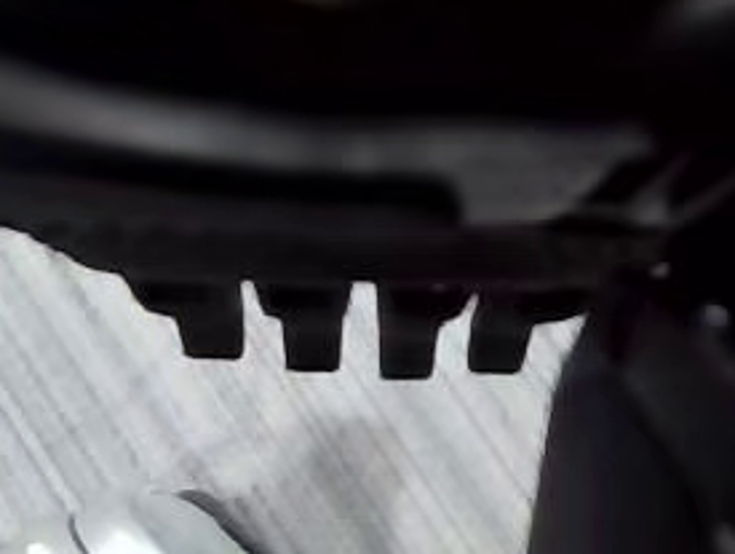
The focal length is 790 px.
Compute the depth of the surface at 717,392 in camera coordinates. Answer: Roughly 44 mm
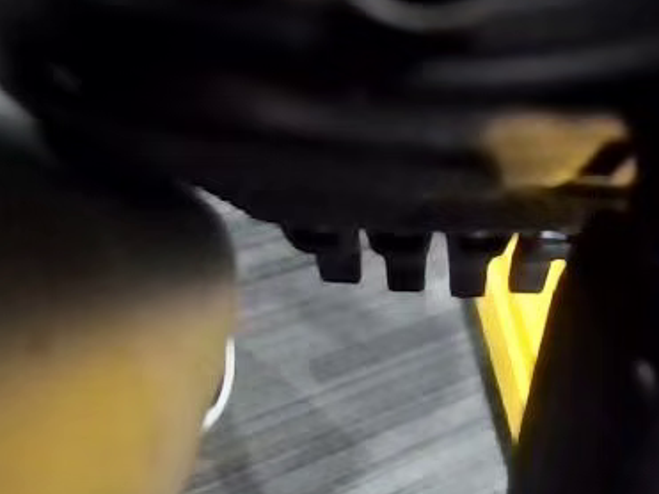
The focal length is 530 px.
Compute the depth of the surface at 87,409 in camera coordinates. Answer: Roughly 81 mm
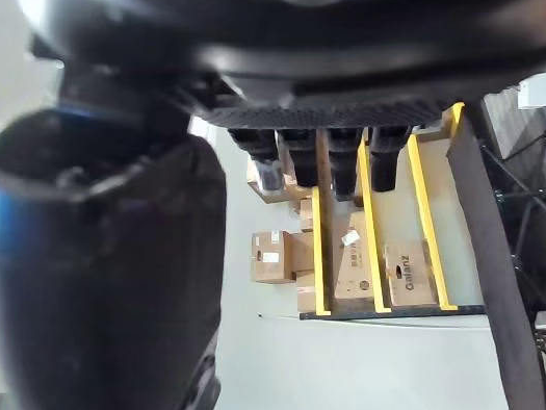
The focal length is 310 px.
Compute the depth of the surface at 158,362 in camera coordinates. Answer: Roughly 62 mm
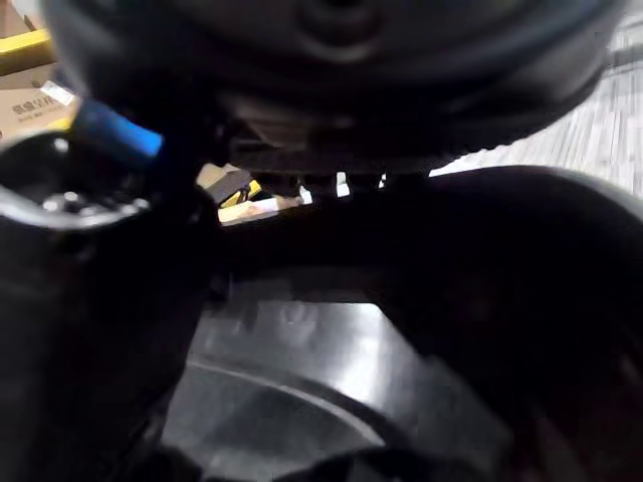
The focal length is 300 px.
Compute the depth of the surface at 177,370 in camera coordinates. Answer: Roughly 72 mm
